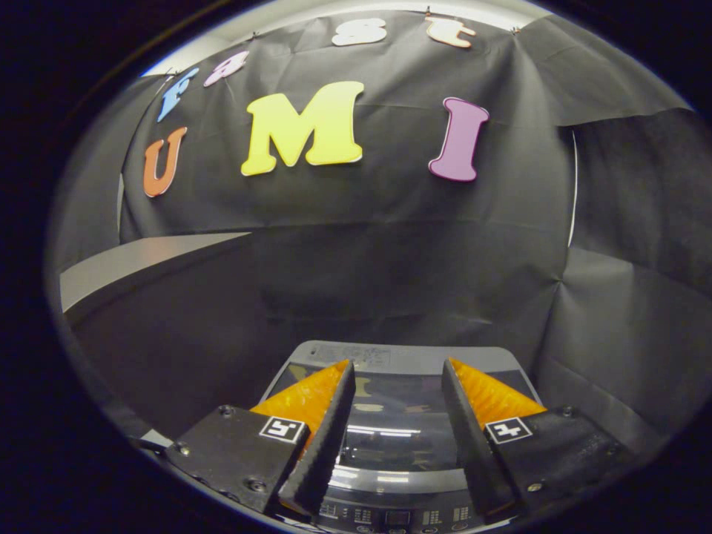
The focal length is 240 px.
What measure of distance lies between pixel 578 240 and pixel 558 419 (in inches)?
26.58

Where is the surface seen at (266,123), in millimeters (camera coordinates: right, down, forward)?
(-290, -470, 534)

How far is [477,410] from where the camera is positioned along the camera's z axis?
0.075 m

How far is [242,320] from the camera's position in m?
0.349

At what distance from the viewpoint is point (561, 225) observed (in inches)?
18.41

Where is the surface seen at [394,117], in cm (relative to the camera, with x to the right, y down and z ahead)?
(7.9, -46.1, 51.5)

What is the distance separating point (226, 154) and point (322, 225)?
44.3 centimetres

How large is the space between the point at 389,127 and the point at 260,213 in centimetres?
45.3

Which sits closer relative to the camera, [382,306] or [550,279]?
[550,279]

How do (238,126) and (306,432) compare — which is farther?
(238,126)

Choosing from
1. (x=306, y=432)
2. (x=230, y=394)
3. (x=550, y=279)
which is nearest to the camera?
(x=306, y=432)

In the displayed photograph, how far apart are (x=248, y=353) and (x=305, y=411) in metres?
0.328

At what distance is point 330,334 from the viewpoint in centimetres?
81.0

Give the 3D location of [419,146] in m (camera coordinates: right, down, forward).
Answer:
(0.152, -0.371, 0.545)

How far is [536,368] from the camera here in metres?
0.527

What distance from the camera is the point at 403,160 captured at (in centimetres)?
56.7

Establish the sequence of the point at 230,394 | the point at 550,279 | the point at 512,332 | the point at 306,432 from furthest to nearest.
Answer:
the point at 512,332 → the point at 550,279 → the point at 230,394 → the point at 306,432

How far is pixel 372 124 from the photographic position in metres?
0.528

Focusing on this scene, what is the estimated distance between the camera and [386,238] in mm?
666

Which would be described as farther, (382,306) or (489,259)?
(382,306)

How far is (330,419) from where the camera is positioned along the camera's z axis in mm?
81

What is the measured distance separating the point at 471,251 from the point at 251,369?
657 mm

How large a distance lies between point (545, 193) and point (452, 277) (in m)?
0.411
